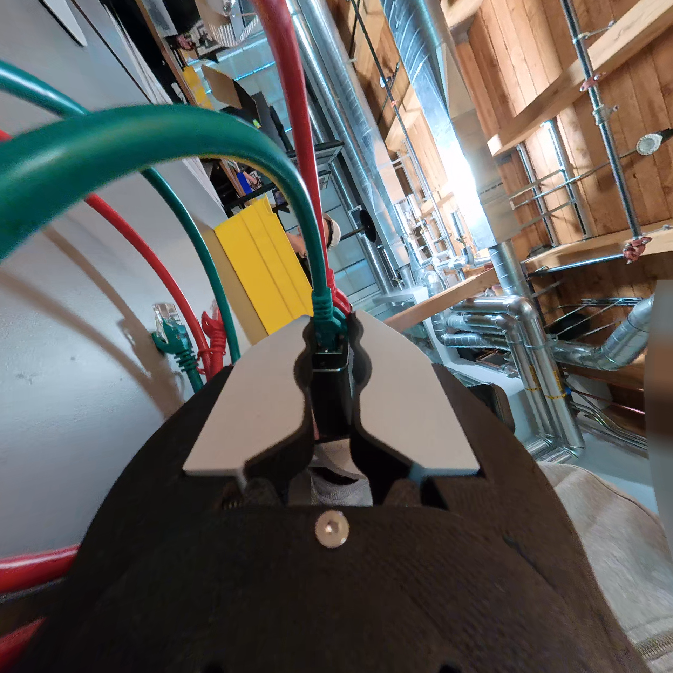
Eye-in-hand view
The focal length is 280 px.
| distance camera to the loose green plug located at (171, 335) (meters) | 0.15 |
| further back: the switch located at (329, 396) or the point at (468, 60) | point at (468, 60) |
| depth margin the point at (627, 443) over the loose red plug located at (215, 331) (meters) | 2.48 |
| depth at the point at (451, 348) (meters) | 4.73 |
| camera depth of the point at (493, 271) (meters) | 3.19 |
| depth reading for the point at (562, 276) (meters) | 3.08 |
